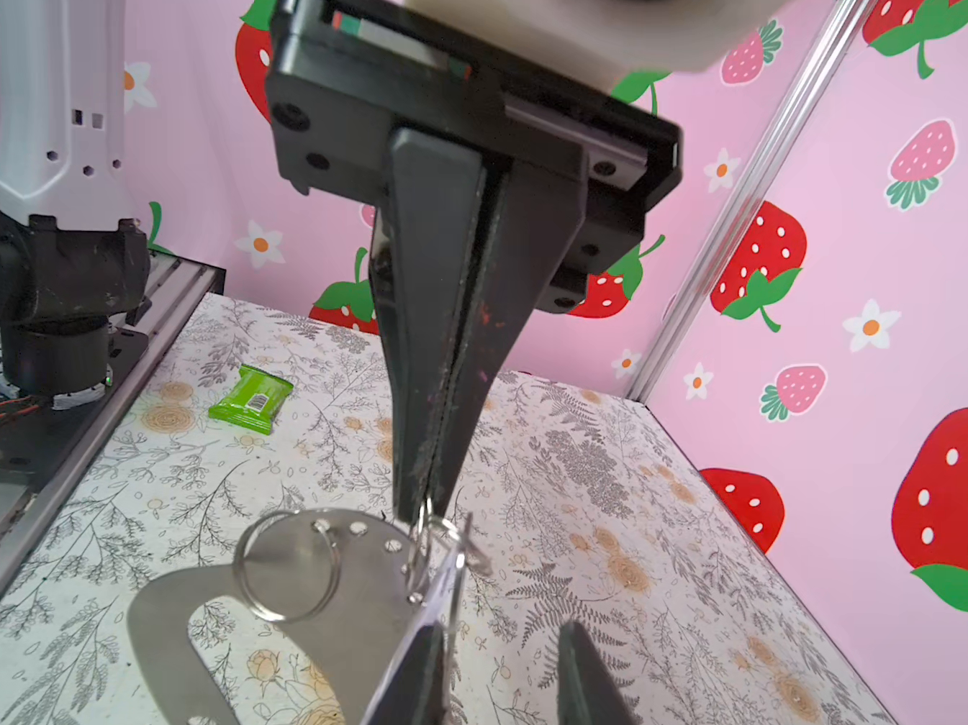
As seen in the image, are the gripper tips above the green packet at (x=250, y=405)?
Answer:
No.
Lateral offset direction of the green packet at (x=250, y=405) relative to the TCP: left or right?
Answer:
Hmm, left.
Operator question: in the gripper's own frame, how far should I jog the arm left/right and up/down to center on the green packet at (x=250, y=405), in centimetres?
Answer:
Shift 23.0 centimetres left and 13.9 centimetres down.
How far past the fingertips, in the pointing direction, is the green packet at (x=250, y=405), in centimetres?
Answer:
33.7 centimetres.
